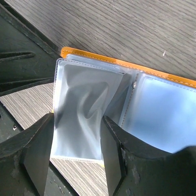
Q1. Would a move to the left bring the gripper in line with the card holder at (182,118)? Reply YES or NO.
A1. NO.

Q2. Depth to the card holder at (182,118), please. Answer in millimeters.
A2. 121

